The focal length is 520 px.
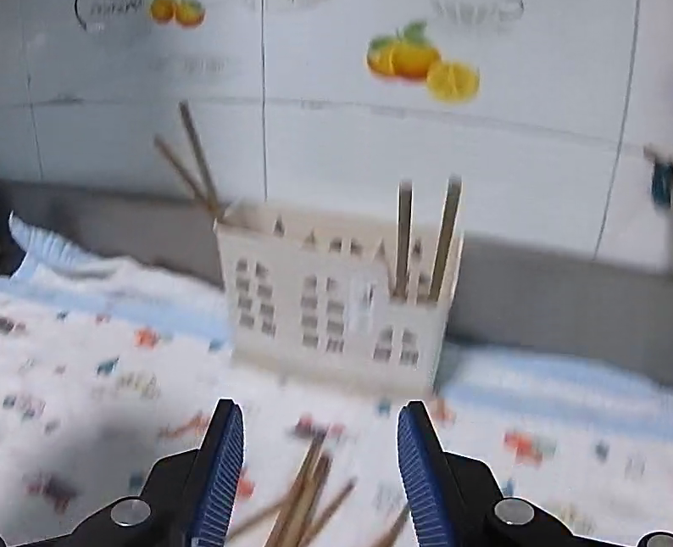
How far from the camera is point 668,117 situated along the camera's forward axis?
0.375 m

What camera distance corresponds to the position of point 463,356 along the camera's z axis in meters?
0.491

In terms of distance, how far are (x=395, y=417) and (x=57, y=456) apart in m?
0.287

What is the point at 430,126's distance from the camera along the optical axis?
448 millimetres

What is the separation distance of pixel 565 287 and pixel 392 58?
0.854 ft

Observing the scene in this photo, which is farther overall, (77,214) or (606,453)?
(77,214)

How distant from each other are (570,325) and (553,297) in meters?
0.036

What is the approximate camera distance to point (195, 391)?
1.473 feet

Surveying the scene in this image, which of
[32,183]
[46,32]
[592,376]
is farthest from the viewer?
[32,183]

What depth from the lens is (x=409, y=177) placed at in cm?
47.6

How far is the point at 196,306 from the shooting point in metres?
0.544

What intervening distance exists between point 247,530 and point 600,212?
1.306 feet

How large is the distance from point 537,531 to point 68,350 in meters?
0.517

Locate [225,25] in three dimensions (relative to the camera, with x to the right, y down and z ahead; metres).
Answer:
(-0.103, -0.238, 0.452)

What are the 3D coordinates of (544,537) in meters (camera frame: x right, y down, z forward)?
(0.033, 0.041, 0.071)

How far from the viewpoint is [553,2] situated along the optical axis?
364 millimetres

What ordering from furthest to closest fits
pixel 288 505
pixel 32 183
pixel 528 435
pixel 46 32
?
pixel 32 183 > pixel 46 32 > pixel 528 435 > pixel 288 505

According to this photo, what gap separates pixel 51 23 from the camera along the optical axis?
0.495 metres

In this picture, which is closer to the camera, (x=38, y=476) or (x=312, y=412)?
(x=38, y=476)

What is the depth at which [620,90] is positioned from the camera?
1.246 feet

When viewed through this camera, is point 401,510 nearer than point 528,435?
Yes

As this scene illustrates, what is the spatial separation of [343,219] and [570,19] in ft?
0.860

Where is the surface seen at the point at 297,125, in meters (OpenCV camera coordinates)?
(-0.037, -0.141, 0.484)
